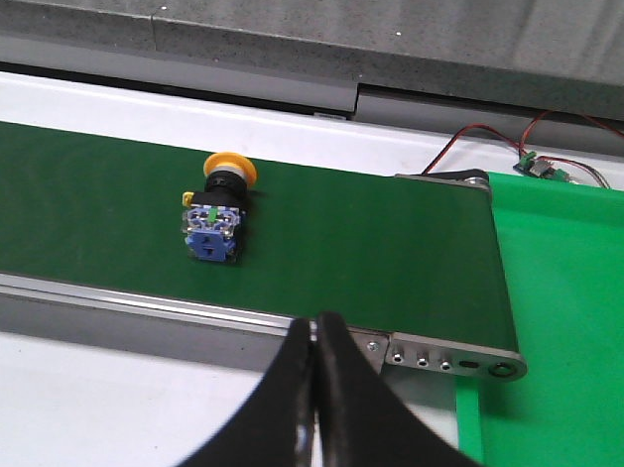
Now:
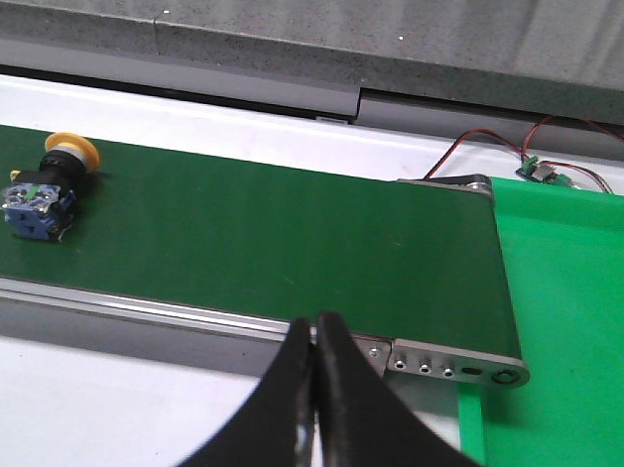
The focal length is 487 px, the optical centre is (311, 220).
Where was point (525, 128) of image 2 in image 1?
[523, 123]
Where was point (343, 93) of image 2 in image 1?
[341, 89]
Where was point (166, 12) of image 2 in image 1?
[163, 8]
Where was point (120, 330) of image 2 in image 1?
[119, 326]
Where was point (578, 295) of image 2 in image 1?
[576, 290]
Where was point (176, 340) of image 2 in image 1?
[175, 335]
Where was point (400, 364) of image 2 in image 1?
[398, 357]
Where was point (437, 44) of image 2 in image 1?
[435, 39]
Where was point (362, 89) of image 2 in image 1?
[360, 85]
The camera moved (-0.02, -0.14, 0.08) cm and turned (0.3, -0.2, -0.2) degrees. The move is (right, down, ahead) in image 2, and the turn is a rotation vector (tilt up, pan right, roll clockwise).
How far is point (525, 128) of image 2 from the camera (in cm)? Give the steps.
Match in image 1: (523, 123)
Lens distortion: small
With the camera's turn undone = (523, 123) rotated by (-0.3, 0.2, 0.2) degrees = (525, 126)
Disparity in y = 126 - 128 = -2 px, too small to triangulate
Estimated depth ≈ 54.5 cm
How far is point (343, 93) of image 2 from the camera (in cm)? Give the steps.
Match in image 1: (341, 89)
Lens distortion: small
With the camera's turn undone = (341, 89) rotated by (-0.3, 0.2, 0.2) degrees = (343, 92)
Disparity in y = 92 - 93 = -1 px, too small to triangulate
Estimated depth ≈ 55.4 cm
